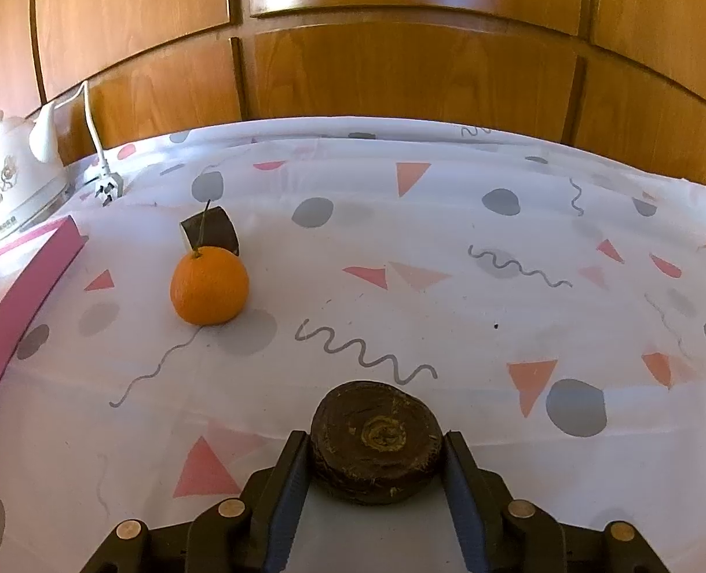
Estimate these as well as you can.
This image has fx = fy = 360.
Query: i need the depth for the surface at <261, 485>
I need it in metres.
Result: 0.083m
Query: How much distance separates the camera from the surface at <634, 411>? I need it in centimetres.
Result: 11.6cm
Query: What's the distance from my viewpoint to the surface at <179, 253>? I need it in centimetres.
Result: 21.8cm
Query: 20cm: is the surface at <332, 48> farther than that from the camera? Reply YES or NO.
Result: YES
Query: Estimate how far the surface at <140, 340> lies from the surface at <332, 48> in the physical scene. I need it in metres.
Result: 0.351m
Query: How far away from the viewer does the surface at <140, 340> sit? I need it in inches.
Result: 6.3in
